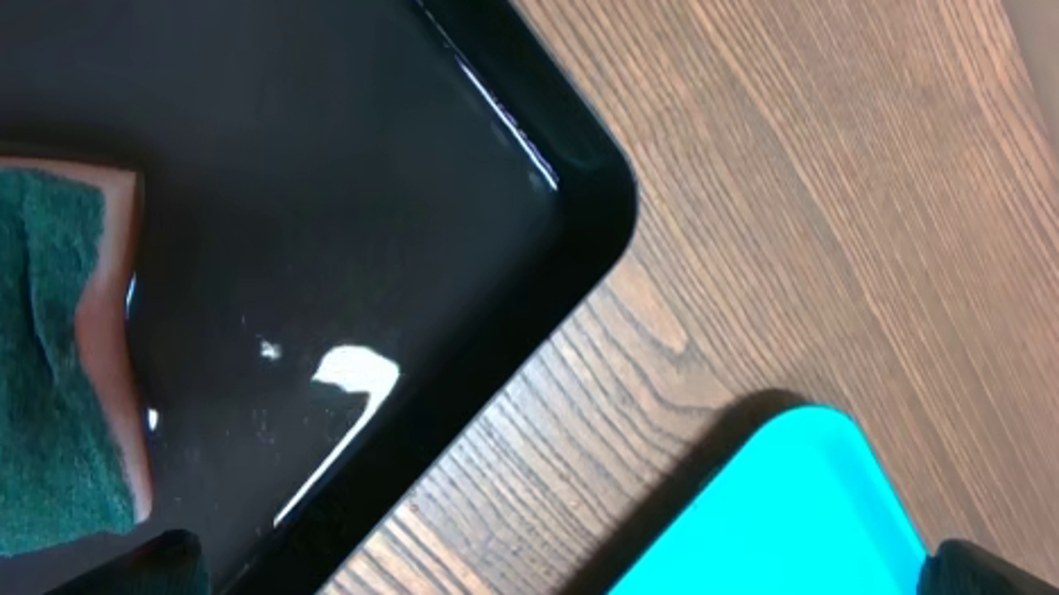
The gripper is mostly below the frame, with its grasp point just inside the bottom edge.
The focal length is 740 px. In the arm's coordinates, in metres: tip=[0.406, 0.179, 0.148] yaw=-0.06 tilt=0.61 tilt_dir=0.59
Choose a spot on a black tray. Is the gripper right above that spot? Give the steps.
Black tray: pixel (360, 200)
Where the gripper would land: (323, 375)
Gap right in the picture ≈ 0.012 m
Gap up in the picture ≈ 0.054 m
Picture right, in the arm's axes = (cos(yaw), sin(yaw)) = (cos(-0.06), sin(-0.06)) = (0.998, -0.060)
Picture up, in the arm's axes = (-sin(yaw), cos(yaw)) = (0.060, 0.998)
Move = gap right × picture right + gap up × picture up = 0.012 × (0.998, -0.060) + 0.054 × (0.060, 0.998) = (0.015, 0.053) m
New position = tip + move = (0.406, 0.179) + (0.015, 0.053) = (0.421, 0.232) m
Distance to move = √(0.015² + 0.053²) = 0.055 m
Lined up (within 0.02 m)? 0.055 ≥ 0.02, so no
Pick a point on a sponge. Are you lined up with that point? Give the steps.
Sponge: pixel (7, 381)
Where the gripper would land: (323, 375)
Gap right in the picture ≈ -0.075 m
Gap up in the picture ≈ 0.010 m
Picture right, in the arm's axes = (cos(yaw), sin(yaw)) = (cos(-0.06), sin(-0.06)) = (0.998, -0.060)
Picture up, in the arm's axes = (-sin(yaw), cos(yaw)) = (0.060, 0.998)
Move = gap right × picture right + gap up × picture up = -0.075 × (0.998, -0.060) + 0.010 × (0.060, 0.998) = (-0.074, 0.014) m
New position = tip + move = (0.406, 0.179) + (-0.074, 0.014) = (0.332, 0.193) m
Distance to move = √((-0.074)² + 0.014²) = 0.075 m
Lined up (within 0.02 m)? 0.075 ≥ 0.02, so no
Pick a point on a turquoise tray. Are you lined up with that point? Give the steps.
Turquoise tray: pixel (790, 562)
Where the gripper would land: (323, 375)
Gap right in the picture ≈ 0.208 m
Gap up in the picture ≈ -0.105 m
Picture right, in the arm's axes = (cos(yaw), sin(yaw)) = (cos(-0.06), sin(-0.06)) = (0.998, -0.060)
Picture up, in the arm's axes = (-sin(yaw), cos(yaw)) = (0.060, 0.998)
Move = gap right × picture right + gap up × picture up = 0.208 × (0.998, -0.060) + (-0.105) × (0.060, 0.998) = (0.201, -0.117) m
New position = tip + move = (0.406, 0.179) + (0.201, -0.117) = (0.607, 0.062) m
Distance to move = √(0.201² + (-0.117)²) = 0.233 m
Lined up (within 0.02 m)? 0.233 ≥ 0.02, so no
